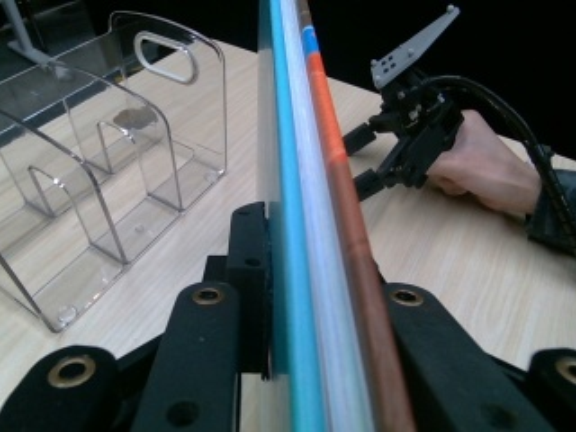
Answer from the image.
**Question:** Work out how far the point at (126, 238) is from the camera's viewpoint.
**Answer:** 0.361 m.

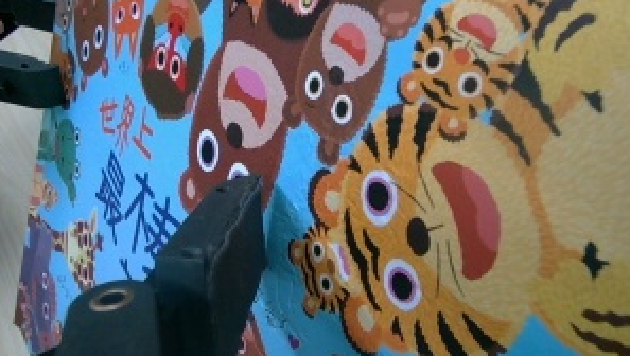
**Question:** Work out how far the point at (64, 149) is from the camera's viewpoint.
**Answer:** 0.219 m.

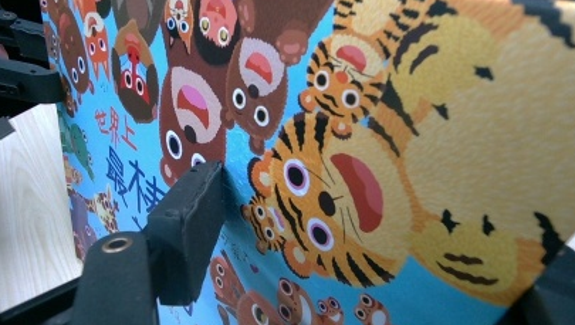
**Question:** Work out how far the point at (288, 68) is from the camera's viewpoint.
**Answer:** 0.069 m.

